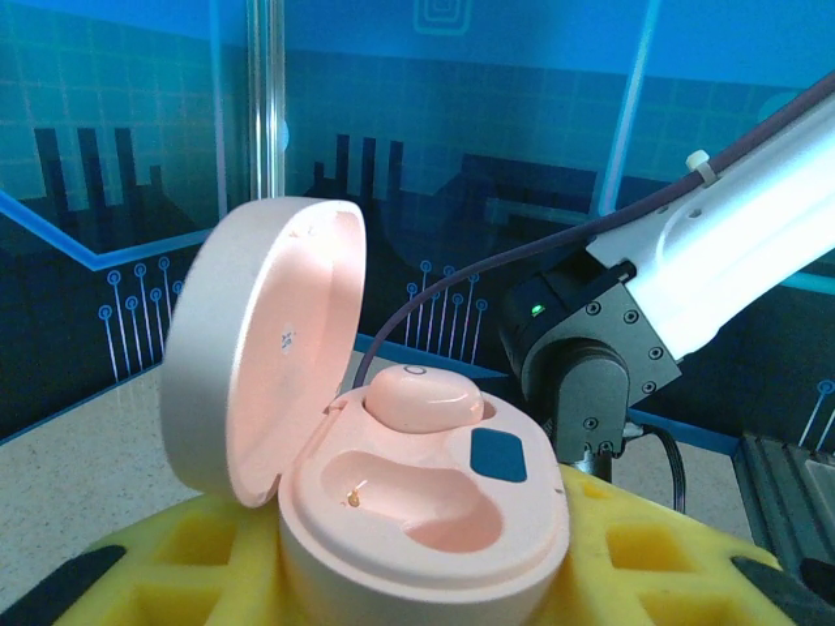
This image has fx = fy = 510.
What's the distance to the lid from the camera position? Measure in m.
I'd say 0.072 m.

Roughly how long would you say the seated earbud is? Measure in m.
Roughly 0.020 m.

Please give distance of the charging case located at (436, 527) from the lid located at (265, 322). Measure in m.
Just about 0.036 m.

